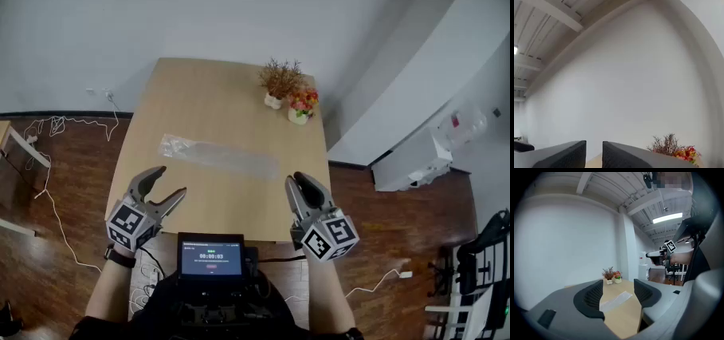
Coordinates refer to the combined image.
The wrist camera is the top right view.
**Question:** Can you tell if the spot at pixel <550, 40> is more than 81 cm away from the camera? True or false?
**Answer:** True.

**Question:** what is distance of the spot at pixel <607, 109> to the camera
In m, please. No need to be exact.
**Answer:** 1.08 m.

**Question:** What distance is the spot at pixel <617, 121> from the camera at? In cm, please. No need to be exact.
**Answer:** 101 cm.

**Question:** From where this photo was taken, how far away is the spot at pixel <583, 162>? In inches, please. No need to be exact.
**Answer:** 3 in.

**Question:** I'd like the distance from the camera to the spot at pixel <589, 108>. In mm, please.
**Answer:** 1185 mm.

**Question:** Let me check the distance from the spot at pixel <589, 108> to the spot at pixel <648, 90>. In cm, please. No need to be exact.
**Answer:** 79 cm.

